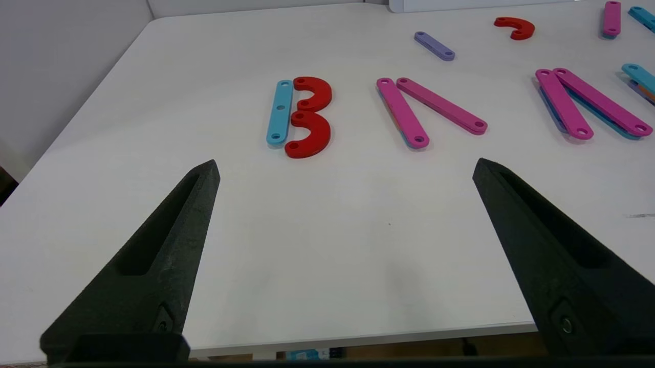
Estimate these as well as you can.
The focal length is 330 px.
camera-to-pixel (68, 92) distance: 408 mm
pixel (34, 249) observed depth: 270 mm
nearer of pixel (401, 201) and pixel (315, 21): pixel (401, 201)
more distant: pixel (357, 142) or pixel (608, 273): pixel (357, 142)
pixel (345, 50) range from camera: 460 mm
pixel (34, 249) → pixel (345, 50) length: 408 mm
